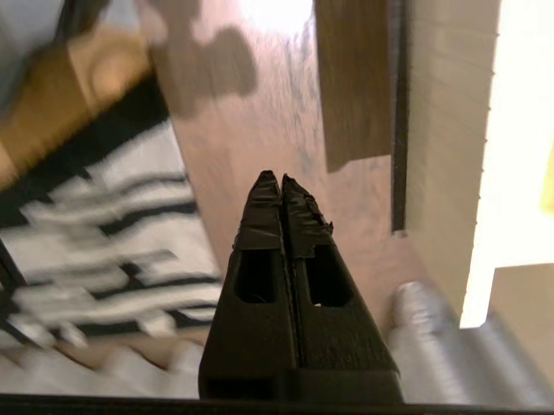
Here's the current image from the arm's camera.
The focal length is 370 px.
> Can you tell how far the surface at column 490, row 343 is from the camera? Report lengths in cm. Use a full sentence.
The distance between the camera and the surface at column 490, row 343 comes out to 74.6 centimetres.
> Report the depth value at the surface at column 171, row 91. Report lengths in cm. Use a full sentence.
The range from the camera to the surface at column 171, row 91 is 63.3 centimetres.
> Is the surface at column 60, row 174 or is the surface at column 163, row 266 the farther one from the camera? Use a full sentence.
As for the surface at column 60, row 174 and the surface at column 163, row 266, the farther away is the surface at column 163, row 266.
> I'm wondering how far the surface at column 373, row 284 is from the surface at column 60, row 174. Report lengths in cm. Use a full sentence.
As the crow flies, the surface at column 60, row 174 to the surface at column 373, row 284 is 70.3 centimetres.
> How far does the camera sit from the surface at column 81, row 64? Report lengths in cm. Use a full sentence.
The surface at column 81, row 64 is at a depth of 60.6 centimetres.
> depth of the surface at column 373, row 284
Report lengths in cm. Use a full sentence.
The camera depth at the surface at column 373, row 284 is 86.1 centimetres.
> how far between the surface at column 81, row 64 and the surface at column 490, row 343
Report lengths in cm. Use a full sentence.
The surface at column 81, row 64 and the surface at column 490, row 343 are 90.6 centimetres apart.
> What distance is the surface at column 312, row 120 from the camera at? Report lengths in cm. Use a full sentence.
The surface at column 312, row 120 has a depth from the camera of 66.8 centimetres.
